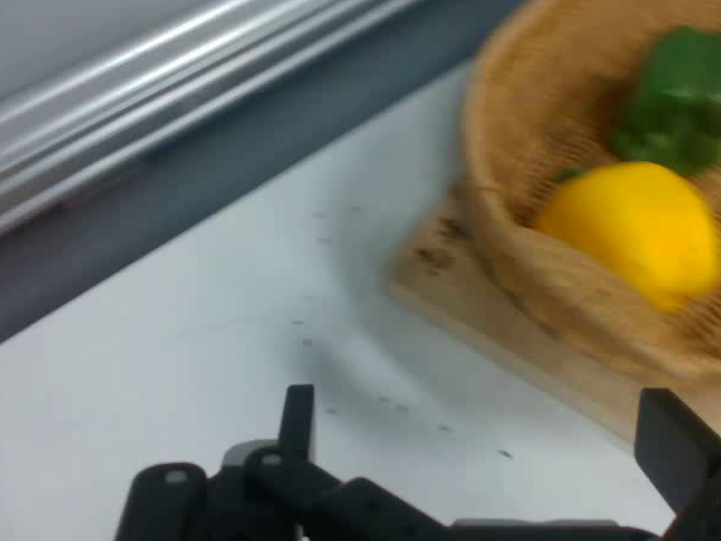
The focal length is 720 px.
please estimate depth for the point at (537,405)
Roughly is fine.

Approx. 38 cm

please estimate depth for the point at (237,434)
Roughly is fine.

Approx. 37 cm

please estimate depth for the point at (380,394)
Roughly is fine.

Approx. 38 cm

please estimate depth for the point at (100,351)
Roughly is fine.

Approx. 39 cm

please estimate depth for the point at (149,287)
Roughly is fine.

Approx. 41 cm

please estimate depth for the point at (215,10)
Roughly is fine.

Approx. 45 cm

